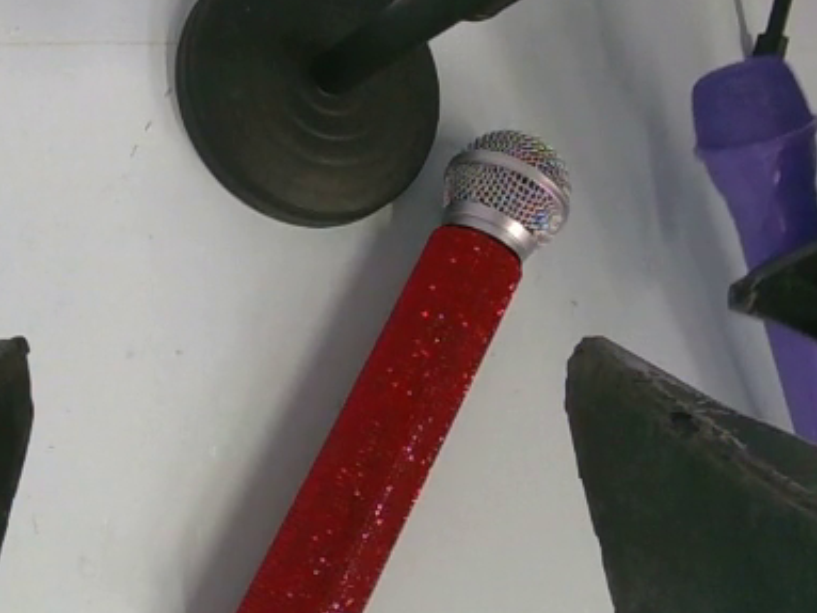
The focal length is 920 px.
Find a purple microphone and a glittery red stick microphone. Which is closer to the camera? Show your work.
Purple microphone: at (756, 120), depth ~ 36.8 cm
Glittery red stick microphone: at (303, 603), depth ~ 30.2 cm
Depths: 30.2 < 36.8
Closer: glittery red stick microphone
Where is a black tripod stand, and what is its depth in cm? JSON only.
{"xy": [303, 58], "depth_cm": 34.7}
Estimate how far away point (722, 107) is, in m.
0.377
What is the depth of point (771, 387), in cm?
45.9
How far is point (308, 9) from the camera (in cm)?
35.3
